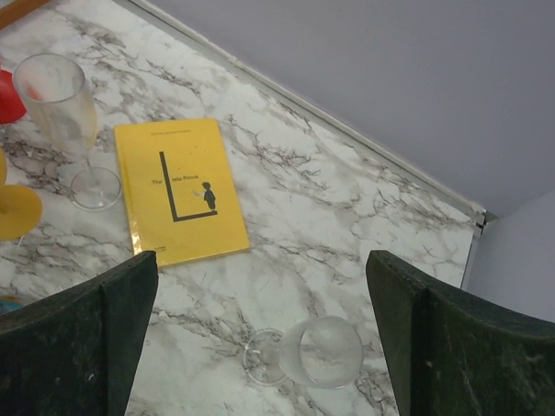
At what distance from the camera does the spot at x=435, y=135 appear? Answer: About 590 millimetres from the camera.
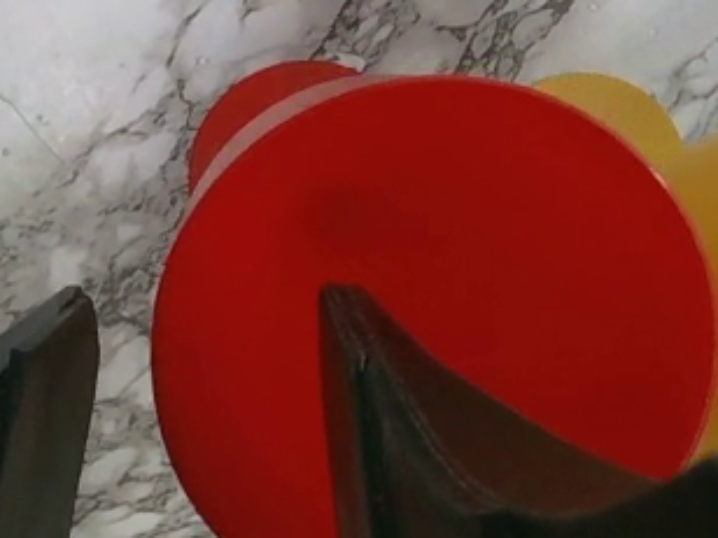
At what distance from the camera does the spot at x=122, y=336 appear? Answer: About 298 millimetres from the camera.
